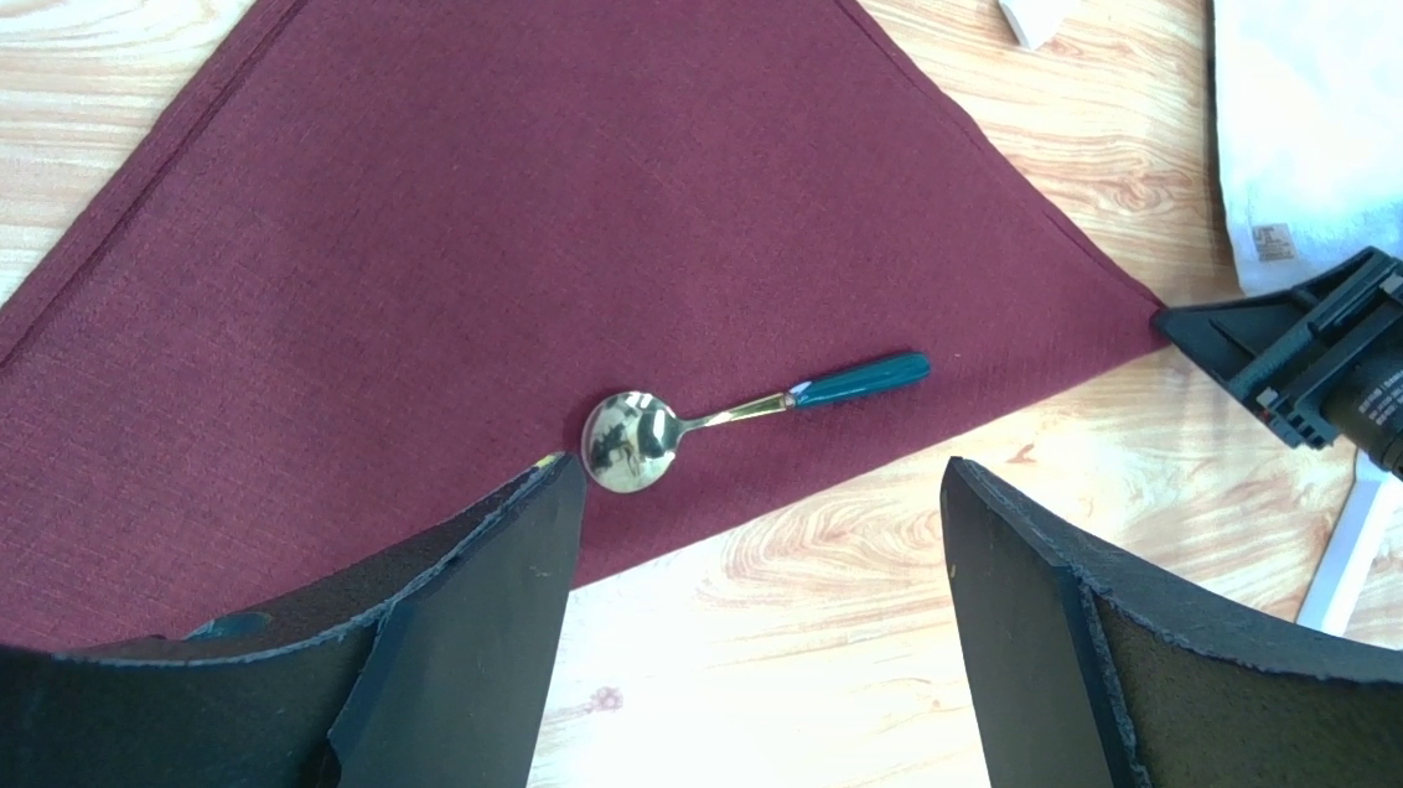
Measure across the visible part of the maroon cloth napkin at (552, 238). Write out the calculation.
True span ≈ 43.7 cm
Endpoints: (4, 309), (1022, 179)
Span in pixels = sqrt((1022 - 4)^2 + (309 - 179)^2) = 1026 px
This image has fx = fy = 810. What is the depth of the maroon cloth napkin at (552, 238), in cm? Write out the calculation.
Distance from the camera = focal length * true span / span in pixels = 810 * 43.7 / 1026 = 34.5 cm
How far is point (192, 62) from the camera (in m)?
0.26
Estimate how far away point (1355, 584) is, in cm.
62.3
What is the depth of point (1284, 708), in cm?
5.1
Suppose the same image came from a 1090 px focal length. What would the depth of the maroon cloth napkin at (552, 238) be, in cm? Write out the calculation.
Distance from the camera = focal length * true span / span in pixels = 1090 * 43.7 / 1026 = 46.4 cm
